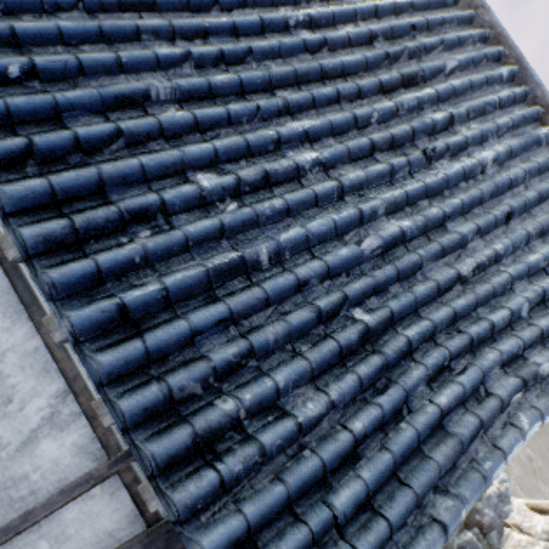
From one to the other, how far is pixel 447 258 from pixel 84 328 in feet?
6.73

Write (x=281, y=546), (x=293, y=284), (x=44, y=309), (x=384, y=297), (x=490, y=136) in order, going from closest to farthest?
(x=281, y=546)
(x=293, y=284)
(x=384, y=297)
(x=44, y=309)
(x=490, y=136)

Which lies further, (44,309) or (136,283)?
(44,309)

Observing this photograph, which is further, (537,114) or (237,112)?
(537,114)

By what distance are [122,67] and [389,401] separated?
2.02 meters

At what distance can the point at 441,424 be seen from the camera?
2.61 metres

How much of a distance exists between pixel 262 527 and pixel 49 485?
59.0 inches

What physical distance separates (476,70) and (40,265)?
3.48m

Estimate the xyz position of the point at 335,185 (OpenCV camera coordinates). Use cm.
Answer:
(33, -47, 302)

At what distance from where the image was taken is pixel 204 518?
77.3 inches

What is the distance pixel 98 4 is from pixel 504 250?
2606mm

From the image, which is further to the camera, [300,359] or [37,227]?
[300,359]

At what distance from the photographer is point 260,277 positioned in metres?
2.57

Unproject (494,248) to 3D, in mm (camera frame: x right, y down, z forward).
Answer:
(1341, -152, 3349)

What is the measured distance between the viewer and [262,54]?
328 centimetres

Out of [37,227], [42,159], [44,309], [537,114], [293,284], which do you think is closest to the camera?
[37,227]

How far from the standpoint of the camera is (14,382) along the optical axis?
3077 millimetres

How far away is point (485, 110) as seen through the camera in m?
3.98

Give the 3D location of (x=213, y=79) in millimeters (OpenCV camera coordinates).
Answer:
(-305, -994, 2986)

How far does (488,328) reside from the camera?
3015 mm

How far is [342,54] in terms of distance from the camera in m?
3.64

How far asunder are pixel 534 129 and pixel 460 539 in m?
10.2

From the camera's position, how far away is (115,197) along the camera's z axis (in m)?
2.44
